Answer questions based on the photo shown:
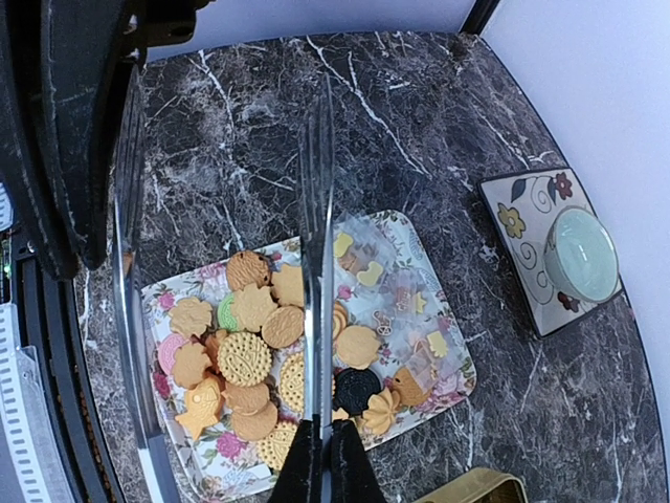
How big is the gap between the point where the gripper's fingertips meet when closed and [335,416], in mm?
217

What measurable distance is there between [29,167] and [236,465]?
1.008ft

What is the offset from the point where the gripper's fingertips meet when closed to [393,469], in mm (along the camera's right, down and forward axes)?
(66, 161, 209)

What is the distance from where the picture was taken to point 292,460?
0.07m

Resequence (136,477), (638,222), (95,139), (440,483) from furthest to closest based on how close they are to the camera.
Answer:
(638,222) → (440,483) → (136,477) → (95,139)

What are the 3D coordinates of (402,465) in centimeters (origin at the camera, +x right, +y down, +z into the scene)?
(7.6, 21.0, 30.5)

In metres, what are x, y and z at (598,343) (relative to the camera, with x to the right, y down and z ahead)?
(0.377, 0.125, 0.386)

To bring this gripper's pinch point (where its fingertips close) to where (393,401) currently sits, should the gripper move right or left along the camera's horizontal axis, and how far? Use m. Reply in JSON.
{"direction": "right", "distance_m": 0.061}

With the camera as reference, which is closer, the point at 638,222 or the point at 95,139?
the point at 95,139

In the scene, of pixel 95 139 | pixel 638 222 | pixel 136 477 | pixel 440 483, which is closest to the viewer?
pixel 95 139

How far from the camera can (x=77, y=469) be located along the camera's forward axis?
0.25 metres

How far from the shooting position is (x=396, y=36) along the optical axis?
516 mm

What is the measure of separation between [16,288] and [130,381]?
367 mm

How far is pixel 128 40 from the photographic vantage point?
0.09m

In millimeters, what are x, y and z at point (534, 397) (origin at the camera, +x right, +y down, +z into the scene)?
(245, 170, 348)

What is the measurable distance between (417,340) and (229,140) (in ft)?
0.99

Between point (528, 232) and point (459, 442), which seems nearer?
point (459, 442)

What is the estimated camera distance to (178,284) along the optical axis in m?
0.32

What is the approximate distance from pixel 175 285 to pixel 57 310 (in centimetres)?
14.0

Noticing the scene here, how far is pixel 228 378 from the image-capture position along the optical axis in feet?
0.92

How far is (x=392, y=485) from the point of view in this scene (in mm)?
297

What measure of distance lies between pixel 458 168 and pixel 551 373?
28.6 centimetres

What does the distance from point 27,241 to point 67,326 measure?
11.1 cm

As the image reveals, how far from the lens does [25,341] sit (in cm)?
28.0

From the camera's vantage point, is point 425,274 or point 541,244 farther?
point 541,244

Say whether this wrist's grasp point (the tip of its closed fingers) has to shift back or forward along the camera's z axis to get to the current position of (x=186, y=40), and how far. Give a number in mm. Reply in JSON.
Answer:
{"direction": "forward", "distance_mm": 18}

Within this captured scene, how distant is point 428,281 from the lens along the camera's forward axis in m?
0.36
